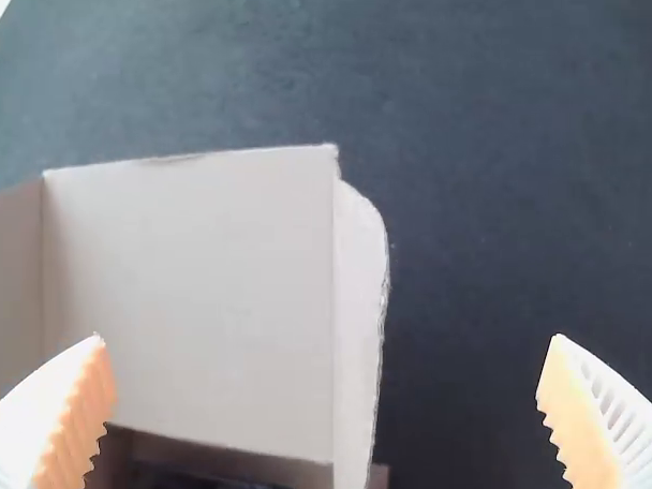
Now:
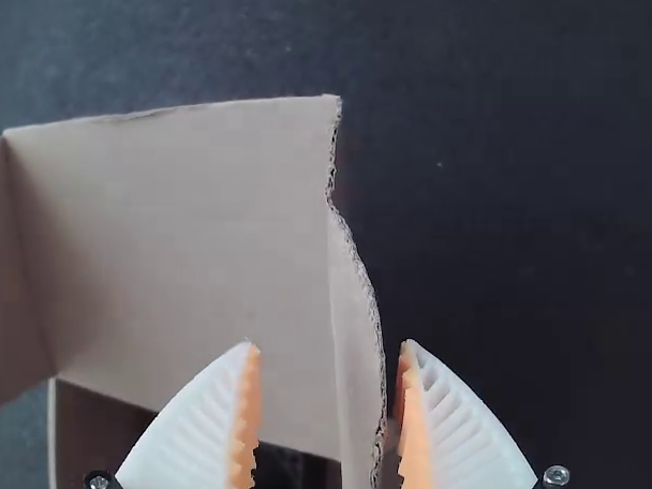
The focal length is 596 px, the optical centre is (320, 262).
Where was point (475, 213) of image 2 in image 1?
[422, 284]
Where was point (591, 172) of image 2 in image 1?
[522, 244]
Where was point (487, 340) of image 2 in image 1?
[435, 388]
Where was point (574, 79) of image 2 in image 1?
[507, 171]
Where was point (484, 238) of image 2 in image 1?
[430, 304]
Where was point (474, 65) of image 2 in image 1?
[422, 164]
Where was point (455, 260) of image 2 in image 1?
[405, 322]
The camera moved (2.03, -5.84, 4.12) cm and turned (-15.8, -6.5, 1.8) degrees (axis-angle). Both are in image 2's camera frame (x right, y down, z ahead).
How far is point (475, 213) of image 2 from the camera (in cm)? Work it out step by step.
Match in image 1: (422, 284)
Lens distortion: small
Corrected for the turn = (422, 284) rotated by (15.8, 6.5, -1.8) degrees = (496, 110)
Shift in y = 110 - 213 = -103 px
Pixels from centre = 110 - 262 = -152 px
Depth = (focal length * move down - pixels from centre * move ahead) / shift = (596 * (-5.84) - (-152) * 4.12) / (-103) = (-3480.64 - (-626.24)) / (-103) = -2854.4 / (-103) = 27.7 cm
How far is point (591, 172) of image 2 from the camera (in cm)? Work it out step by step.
Match in image 1: (522, 244)
Lens distortion: too large to triangulate
Depth ≈ 26.1 cm
